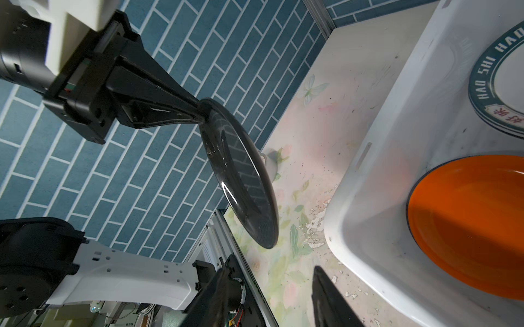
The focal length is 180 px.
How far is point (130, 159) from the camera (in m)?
0.511
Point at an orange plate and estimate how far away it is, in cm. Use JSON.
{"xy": [466, 199], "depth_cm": 24.1}
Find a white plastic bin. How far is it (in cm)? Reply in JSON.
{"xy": [426, 130], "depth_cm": 25.5}
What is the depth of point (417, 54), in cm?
21.8
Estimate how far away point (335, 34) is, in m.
0.595
